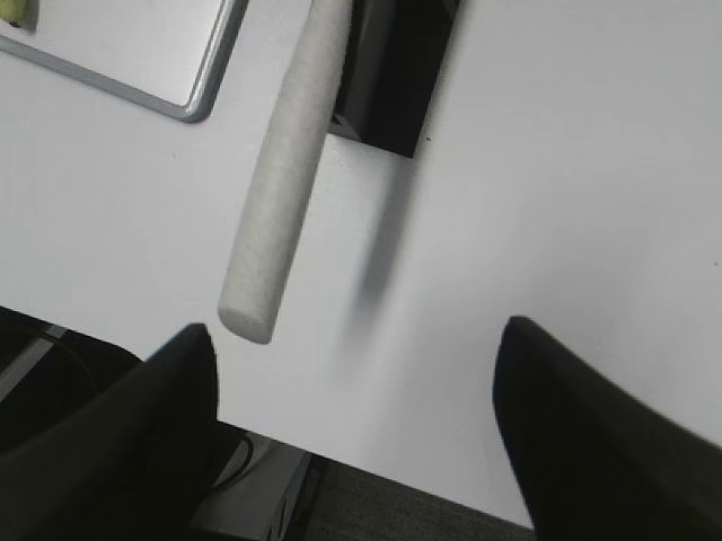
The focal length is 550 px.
Along the viewing direction, how far away is the spot at pixel (641, 271)? Answer in m. Leave out the unit.
0.314
Along the viewing direction, how far away is the spot at pixel (607, 295)? Answer in m. Leave out the unit.
0.316
Along the viewing direction, how far away is the handle @ (282, 169)? Answer in m. Leave out the unit.
0.176
Along the viewing direction, how far away is the spot at pixel (387, 432)? Answer in m. Leave out the unit.
0.333
Along the viewing direction, how far away is the spot at pixel (343, 300)? Answer in m. Leave out the unit.
0.326
Along the viewing direction, how far away is the spot at pixel (255, 416)? Answer in m. Leave out the unit.
0.337
Find the depth of the spot at pixel (694, 381). Answer in m. Leave out the unit.
0.318
Distance from camera to the spot at pixel (535, 115): does it exceed 0.4 m? (yes/no)
no
